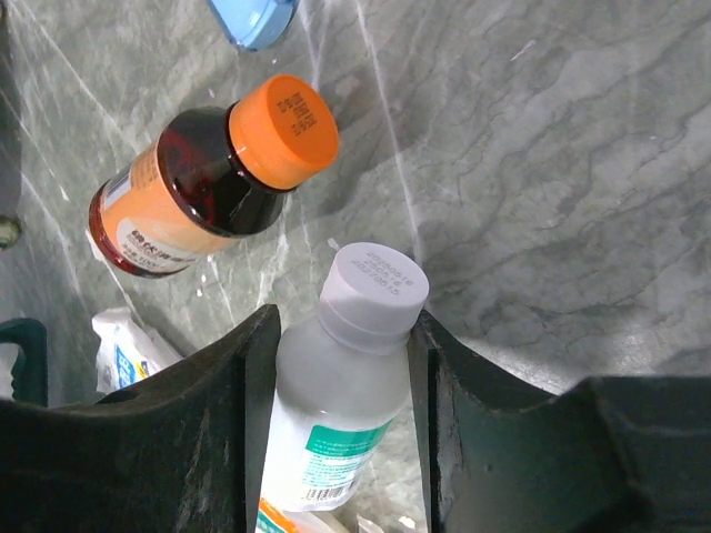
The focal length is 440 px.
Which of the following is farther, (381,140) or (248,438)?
(381,140)

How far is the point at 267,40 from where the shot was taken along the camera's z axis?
5.43 inches

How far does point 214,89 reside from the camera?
16.5cm

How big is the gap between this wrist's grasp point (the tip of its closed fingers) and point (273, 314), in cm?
2.8

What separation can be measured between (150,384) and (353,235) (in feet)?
0.288

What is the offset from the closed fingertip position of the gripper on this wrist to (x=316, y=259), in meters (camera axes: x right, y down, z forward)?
(-0.015, -0.018, 0.018)

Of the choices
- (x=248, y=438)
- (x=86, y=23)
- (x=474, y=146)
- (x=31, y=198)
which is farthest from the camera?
(x=31, y=198)

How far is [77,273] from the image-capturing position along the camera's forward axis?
11.20 inches

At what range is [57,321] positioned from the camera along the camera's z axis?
0.332 metres

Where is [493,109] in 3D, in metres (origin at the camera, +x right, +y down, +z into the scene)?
(0.035, -0.041, 0.116)

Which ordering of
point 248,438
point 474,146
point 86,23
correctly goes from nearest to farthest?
point 248,438 → point 474,146 → point 86,23

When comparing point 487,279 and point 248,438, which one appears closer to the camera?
point 248,438

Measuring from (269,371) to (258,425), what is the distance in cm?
1.7

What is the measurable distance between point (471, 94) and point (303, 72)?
0.188 ft

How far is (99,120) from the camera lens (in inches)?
8.35

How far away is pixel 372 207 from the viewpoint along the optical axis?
146mm

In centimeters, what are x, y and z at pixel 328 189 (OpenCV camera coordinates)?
(-1.2, -2.6, 15.3)

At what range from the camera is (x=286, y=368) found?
0.130 m

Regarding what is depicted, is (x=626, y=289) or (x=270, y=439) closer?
(x=626, y=289)

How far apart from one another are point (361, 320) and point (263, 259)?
79 millimetres

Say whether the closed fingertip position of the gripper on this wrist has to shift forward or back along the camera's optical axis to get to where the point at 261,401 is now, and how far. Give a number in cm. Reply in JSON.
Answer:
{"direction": "back", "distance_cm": 3.4}

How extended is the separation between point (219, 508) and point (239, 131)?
0.293 ft

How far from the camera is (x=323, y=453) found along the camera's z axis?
135 millimetres

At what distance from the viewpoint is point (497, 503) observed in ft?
0.199

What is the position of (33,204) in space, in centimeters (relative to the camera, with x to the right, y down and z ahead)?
(-21.6, -3.8, 28.3)

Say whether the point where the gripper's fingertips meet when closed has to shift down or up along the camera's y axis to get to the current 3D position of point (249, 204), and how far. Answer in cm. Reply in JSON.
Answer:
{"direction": "up", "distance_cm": 3.5}

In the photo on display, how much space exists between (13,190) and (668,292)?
14.38 inches
